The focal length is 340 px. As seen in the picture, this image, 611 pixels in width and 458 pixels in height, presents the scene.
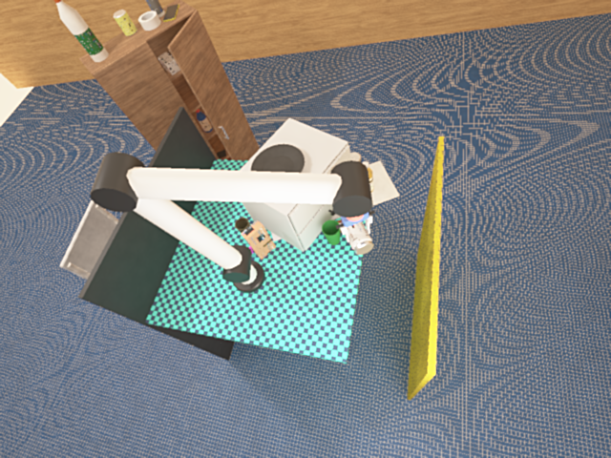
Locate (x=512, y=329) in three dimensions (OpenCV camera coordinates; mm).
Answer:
(1209, 589, 2002)

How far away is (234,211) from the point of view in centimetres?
165.7

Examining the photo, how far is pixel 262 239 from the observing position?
140.6 cm

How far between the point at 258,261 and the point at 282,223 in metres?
0.256

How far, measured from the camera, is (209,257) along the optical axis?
3.894 ft

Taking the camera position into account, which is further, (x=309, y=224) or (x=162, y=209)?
(x=309, y=224)

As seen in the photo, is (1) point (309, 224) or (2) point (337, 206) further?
(1) point (309, 224)

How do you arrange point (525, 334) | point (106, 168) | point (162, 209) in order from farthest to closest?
1. point (525, 334)
2. point (162, 209)
3. point (106, 168)

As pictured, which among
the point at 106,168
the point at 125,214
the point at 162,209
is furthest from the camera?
the point at 125,214

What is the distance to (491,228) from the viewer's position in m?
2.332

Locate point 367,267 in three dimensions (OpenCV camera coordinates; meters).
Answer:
(0.427, 0.268, 2.371)

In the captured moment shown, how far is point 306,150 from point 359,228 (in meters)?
0.416

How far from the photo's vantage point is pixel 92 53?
1853 mm

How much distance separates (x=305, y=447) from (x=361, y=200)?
5.463 ft

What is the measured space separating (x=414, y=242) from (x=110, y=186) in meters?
2.007

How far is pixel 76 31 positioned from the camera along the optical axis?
5.742 ft

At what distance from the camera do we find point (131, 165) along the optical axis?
87.1cm

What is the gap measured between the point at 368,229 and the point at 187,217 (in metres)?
0.576

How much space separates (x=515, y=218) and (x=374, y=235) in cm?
94.7

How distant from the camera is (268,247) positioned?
4.838 ft

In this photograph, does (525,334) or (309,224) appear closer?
(309,224)

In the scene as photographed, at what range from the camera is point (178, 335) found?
5.529 feet

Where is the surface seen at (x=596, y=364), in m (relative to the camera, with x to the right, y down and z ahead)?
(1.561, 0.731, 1.838)
